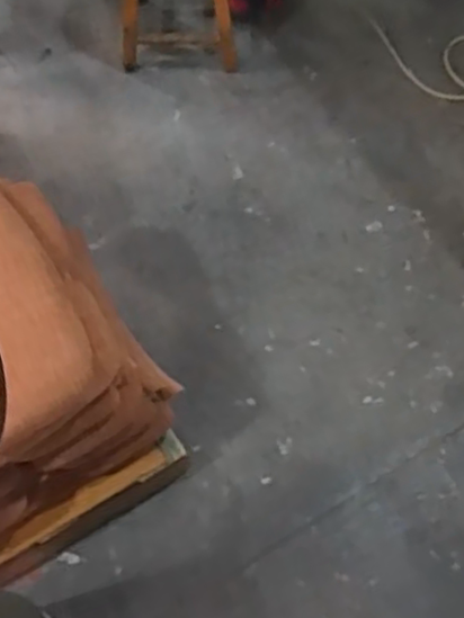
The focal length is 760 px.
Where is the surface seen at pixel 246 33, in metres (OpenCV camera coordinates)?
(0.037, -0.704, 1.892)

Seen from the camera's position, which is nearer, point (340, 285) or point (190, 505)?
point (190, 505)

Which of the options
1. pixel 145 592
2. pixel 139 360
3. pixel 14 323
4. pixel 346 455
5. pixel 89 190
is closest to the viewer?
pixel 14 323

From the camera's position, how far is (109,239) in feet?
5.627

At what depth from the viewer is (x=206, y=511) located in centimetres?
139.7

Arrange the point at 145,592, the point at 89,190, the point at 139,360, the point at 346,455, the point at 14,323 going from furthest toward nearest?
the point at 89,190 → the point at 346,455 → the point at 145,592 → the point at 139,360 → the point at 14,323

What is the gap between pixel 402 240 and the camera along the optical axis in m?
1.659

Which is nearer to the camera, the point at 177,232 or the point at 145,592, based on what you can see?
the point at 145,592

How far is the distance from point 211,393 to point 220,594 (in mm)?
374

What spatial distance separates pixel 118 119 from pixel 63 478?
0.965 metres

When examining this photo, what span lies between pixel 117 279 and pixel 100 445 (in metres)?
0.525

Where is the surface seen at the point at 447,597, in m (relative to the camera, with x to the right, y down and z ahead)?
(0.386, 0.512, 1.355)

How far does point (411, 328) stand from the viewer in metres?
1.577

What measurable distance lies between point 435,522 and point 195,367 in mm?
553

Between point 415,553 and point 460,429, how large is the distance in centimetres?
25.5

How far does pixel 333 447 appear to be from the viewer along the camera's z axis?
4.852 ft

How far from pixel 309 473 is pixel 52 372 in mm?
619

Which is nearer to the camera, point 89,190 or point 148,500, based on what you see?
point 148,500

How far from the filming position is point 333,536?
1.399 meters

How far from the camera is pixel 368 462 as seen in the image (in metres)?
1.459

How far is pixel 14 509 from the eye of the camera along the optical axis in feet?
3.912

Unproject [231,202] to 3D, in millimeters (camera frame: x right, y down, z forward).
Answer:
(1, -248, 1732)

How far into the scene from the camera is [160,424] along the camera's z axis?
1301mm
